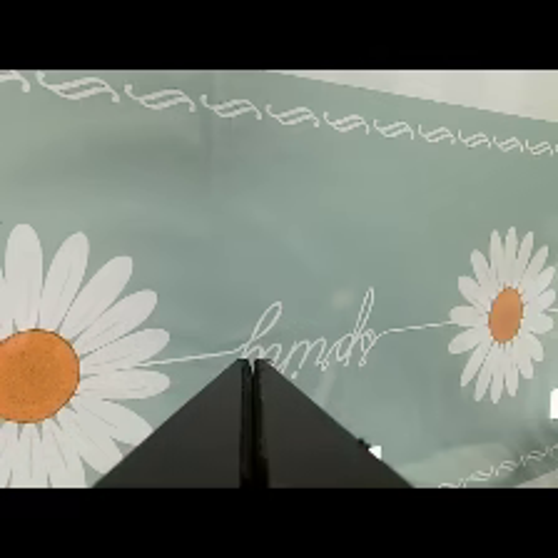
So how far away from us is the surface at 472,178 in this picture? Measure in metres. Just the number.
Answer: 0.372
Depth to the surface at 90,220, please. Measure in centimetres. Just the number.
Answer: 24.4
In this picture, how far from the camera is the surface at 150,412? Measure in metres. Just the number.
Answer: 0.269
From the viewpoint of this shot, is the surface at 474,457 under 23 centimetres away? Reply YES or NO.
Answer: NO.
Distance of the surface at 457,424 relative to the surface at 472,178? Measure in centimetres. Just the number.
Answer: 16.0
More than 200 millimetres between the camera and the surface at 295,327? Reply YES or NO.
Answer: YES.
